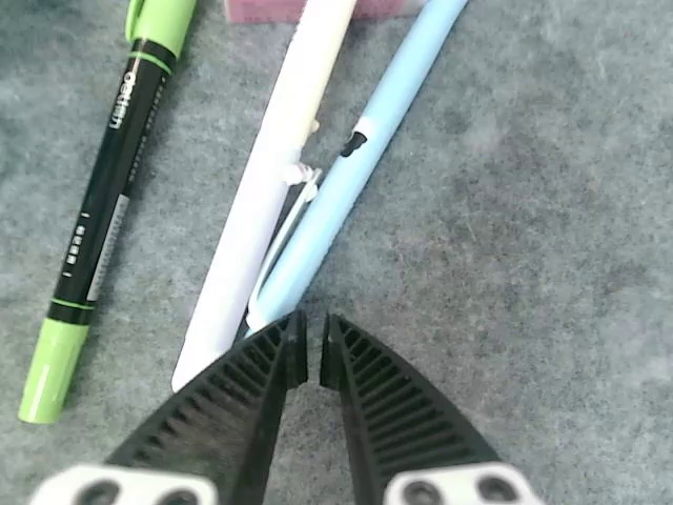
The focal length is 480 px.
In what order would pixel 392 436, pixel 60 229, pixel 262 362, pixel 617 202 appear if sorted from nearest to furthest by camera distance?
pixel 392 436
pixel 262 362
pixel 60 229
pixel 617 202

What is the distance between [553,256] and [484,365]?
0.040 m

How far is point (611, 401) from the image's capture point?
14.6cm

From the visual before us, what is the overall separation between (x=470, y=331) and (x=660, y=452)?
0.244ft

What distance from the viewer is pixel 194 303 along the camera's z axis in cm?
13.1

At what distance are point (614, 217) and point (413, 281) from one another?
2.68 inches

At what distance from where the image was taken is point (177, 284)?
0.131 m

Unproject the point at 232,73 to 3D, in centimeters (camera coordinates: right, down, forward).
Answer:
(-2.8, -5.0, 13.7)

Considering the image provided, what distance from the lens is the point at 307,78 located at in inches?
4.70

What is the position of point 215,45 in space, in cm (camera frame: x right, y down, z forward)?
(-3.3, -5.7, 13.7)

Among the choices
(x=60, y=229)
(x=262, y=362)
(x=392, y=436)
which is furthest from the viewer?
(x=60, y=229)

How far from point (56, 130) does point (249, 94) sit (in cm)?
5.3

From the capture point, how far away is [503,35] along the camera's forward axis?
0.148 meters

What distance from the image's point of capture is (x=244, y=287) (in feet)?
0.400

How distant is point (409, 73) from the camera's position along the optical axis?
0.134 meters

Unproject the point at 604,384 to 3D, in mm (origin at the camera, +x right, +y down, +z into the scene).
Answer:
(83, 42, 146)

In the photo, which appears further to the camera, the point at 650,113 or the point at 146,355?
the point at 650,113

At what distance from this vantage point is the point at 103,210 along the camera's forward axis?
0.394ft

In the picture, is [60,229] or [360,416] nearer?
[360,416]

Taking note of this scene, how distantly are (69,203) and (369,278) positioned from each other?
84 mm

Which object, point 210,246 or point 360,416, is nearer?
point 360,416

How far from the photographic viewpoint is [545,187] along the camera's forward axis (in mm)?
147

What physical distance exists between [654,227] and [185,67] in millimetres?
151
